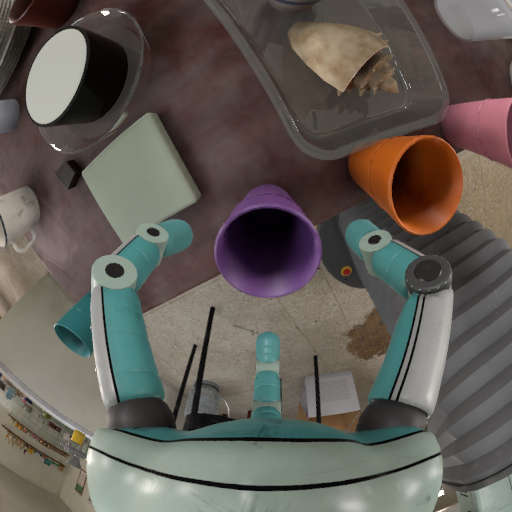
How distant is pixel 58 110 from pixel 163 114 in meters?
0.12

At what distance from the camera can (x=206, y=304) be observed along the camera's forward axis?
1346 millimetres

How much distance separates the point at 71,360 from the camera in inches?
47.45

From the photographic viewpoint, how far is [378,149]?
0.15 metres

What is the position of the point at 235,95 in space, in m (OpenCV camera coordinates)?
(-0.021, -0.165, 0.190)

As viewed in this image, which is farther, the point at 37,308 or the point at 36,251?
the point at 37,308

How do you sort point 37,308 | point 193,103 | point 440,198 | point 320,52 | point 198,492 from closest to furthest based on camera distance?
1. point 198,492
2. point 320,52
3. point 440,198
4. point 193,103
5. point 37,308

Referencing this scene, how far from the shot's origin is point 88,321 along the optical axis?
0.26 m

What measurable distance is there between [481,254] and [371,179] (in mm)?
334

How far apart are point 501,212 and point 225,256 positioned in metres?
1.93

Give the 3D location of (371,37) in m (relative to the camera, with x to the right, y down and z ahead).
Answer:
(0.090, -0.170, 0.099)

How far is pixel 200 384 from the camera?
925 mm

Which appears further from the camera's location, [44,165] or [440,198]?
[44,165]

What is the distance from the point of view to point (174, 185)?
22.0cm

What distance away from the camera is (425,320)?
4.9 cm

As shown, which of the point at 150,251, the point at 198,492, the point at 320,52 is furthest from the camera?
the point at 320,52

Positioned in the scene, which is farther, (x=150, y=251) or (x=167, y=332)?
(x=167, y=332)

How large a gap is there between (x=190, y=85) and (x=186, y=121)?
0.137ft

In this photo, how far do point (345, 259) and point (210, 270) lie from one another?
27.65 inches

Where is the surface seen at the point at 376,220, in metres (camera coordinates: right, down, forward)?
(0.329, -0.097, 0.550)

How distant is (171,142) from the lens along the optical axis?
0.21 metres

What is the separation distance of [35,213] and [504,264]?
0.80m

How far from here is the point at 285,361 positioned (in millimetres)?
1615
